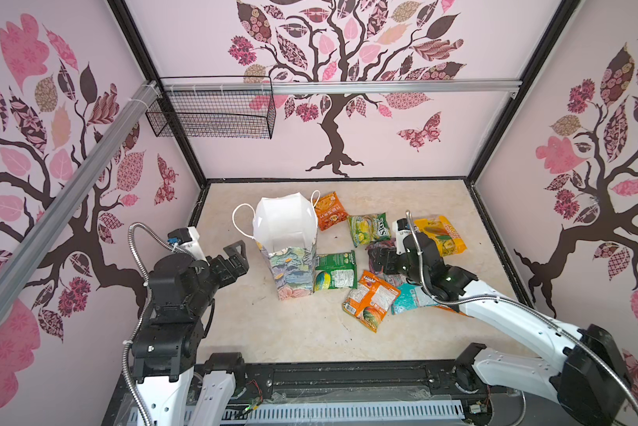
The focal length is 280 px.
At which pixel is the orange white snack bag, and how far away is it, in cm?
(369, 301), 86.0 cm
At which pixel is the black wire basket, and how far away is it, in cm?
(233, 113), 81.4 cm
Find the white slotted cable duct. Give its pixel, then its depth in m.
(444, 407), 0.722 m
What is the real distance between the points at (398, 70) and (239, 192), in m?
0.760
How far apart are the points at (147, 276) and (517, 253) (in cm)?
112.2
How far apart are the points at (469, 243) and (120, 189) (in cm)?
112.3
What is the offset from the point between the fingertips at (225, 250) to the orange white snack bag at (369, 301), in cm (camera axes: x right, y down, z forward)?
36.7, 18.5, 19.7
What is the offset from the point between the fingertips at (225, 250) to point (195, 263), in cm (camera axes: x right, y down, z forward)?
2.3, -1.0, -20.3
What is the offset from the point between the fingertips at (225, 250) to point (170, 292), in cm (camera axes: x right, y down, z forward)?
-0.2, 2.8, -23.1
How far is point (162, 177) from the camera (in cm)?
97.8
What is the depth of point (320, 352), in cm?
80.8
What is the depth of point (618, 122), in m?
0.658
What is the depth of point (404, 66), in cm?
92.0
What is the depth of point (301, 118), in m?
1.061
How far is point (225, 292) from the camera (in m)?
0.920
